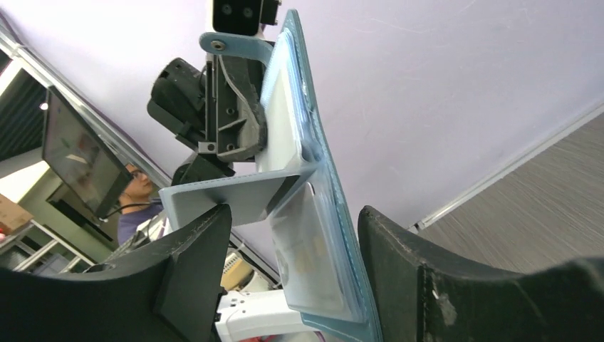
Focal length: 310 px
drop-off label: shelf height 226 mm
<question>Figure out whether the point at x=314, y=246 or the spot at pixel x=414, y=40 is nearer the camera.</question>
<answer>the point at x=314, y=246</answer>
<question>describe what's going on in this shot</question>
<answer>two black gripper fingers are at the bottom with a pale blue-grey folded item between them. black machinery sits behind it, in front of a plain pale wall. the view is tilted, with a monitor and a person off to the left and a wood-look surface on the right.</answer>
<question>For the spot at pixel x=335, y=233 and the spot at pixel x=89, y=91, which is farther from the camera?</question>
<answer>the spot at pixel x=89, y=91</answer>
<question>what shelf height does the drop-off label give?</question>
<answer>226 mm</answer>
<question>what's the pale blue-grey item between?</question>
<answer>the two black gripper fingers</answer>
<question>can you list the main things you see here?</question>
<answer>gripper fingers, blue-grey item, black machinery, monitor, person, wall, wood-look surface</answer>
